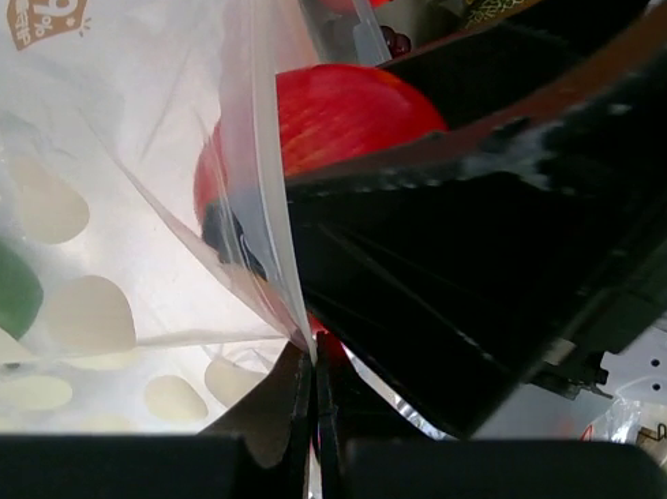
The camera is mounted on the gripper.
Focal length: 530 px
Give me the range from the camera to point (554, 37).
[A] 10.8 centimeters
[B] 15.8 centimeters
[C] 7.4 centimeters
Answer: [B] 15.8 centimeters
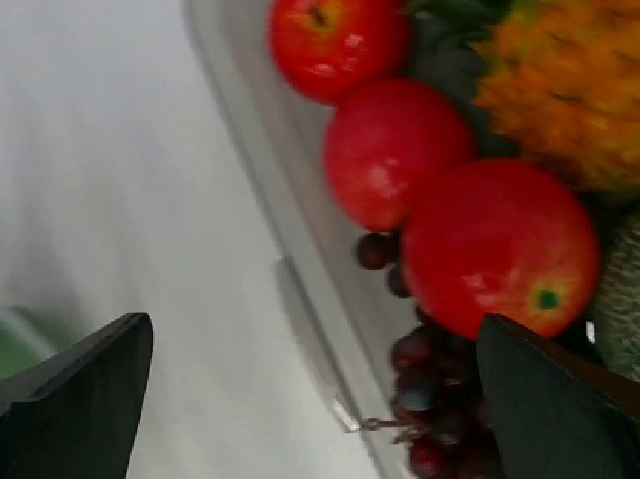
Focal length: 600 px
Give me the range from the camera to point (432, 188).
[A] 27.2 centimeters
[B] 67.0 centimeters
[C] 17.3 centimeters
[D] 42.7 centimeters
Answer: [A] 27.2 centimeters
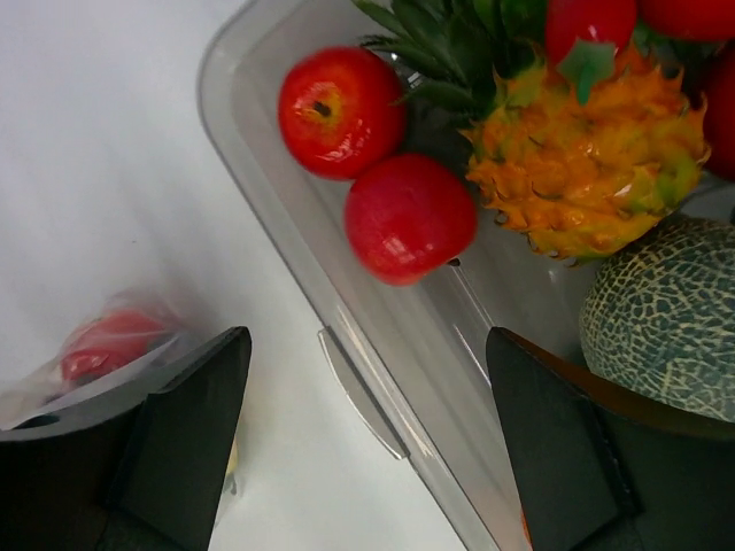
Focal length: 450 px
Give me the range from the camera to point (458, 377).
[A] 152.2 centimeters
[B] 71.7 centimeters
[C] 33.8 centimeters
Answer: [C] 33.8 centimeters
